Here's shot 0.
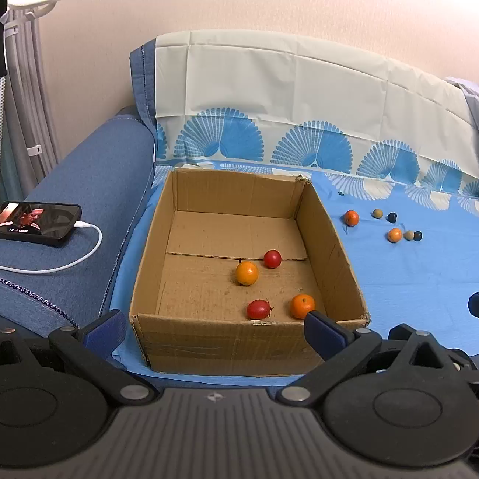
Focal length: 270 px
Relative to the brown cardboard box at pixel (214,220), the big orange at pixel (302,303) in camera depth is closer.
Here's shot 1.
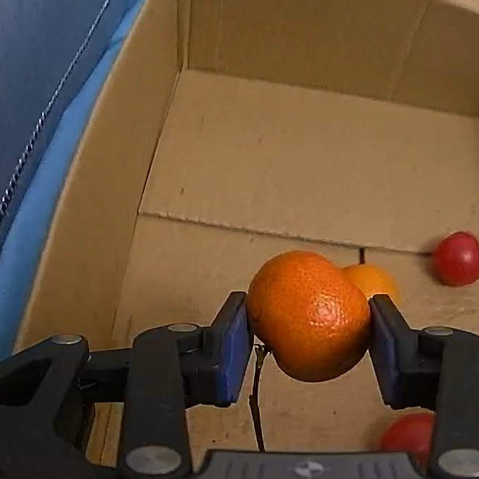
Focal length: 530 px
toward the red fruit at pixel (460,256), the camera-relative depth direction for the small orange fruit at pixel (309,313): farther
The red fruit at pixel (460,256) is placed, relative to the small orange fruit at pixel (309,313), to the right in this shot.
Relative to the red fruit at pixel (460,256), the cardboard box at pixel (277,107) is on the left in the image.
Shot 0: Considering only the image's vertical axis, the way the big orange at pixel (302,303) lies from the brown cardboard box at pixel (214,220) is down.
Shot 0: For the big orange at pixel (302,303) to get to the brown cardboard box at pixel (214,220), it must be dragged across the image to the left.
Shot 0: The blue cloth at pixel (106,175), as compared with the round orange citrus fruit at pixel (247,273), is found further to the left in the image.
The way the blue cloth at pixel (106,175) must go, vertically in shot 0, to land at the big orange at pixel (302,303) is down.
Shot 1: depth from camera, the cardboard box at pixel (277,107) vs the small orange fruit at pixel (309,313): farther
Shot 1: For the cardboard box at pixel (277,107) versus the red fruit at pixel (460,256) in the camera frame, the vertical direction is up.
